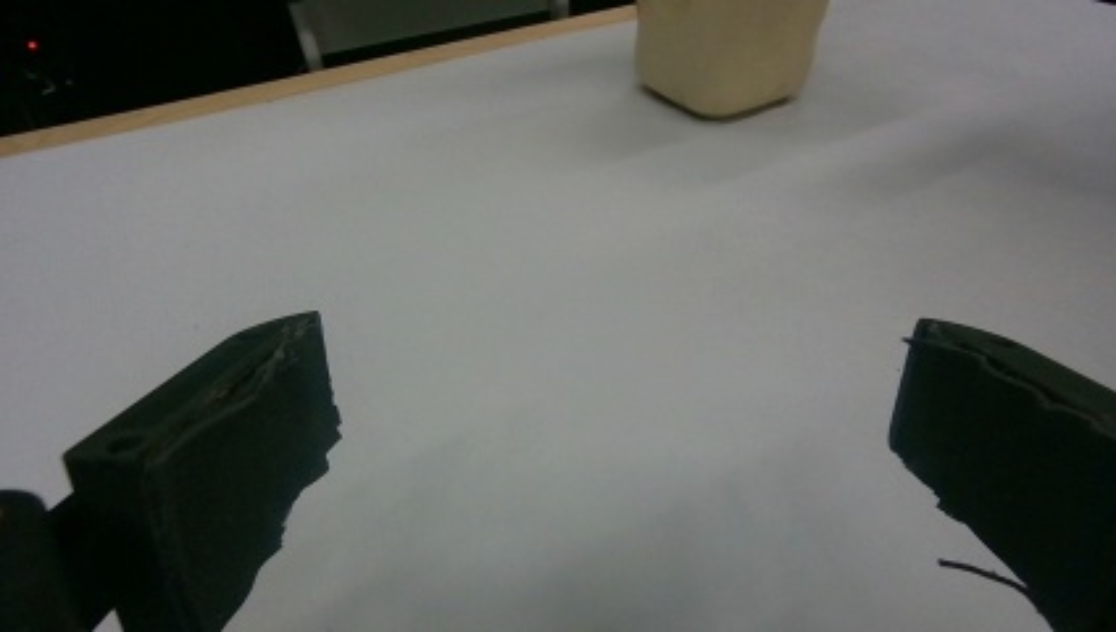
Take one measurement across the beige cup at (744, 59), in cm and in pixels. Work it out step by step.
True size ≈ 9.5 cm
Opposite edges: (638, 59), (811, 59)
Size in pixels = 811 - 638 = 173 px
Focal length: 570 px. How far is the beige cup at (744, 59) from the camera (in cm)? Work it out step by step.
Depth = focal length · true size / size in pixels = 570 · 9.5 / 173 = 31.3 cm
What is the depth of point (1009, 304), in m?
0.205
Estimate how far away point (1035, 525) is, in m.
0.068
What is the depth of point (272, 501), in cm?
7.3
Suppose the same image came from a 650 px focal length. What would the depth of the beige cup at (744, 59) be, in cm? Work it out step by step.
Depth = focal length · true size / size in pixels = 650 · 9.5 / 173 = 35.7 cm
